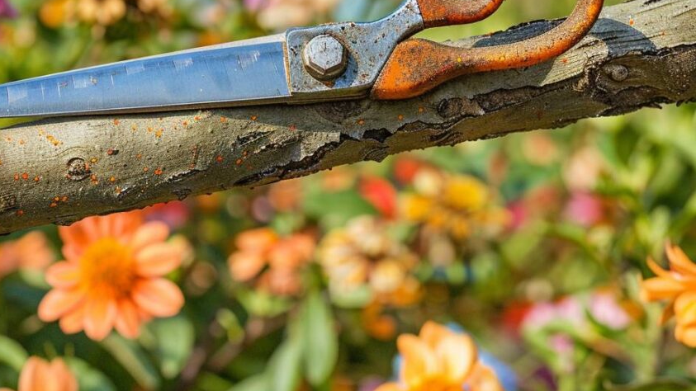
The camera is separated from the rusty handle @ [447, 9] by 417 mm.
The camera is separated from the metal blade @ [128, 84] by 411 mm.
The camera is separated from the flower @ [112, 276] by 512 mm.
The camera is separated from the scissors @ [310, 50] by 407 mm.
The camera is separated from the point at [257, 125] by 410 mm.
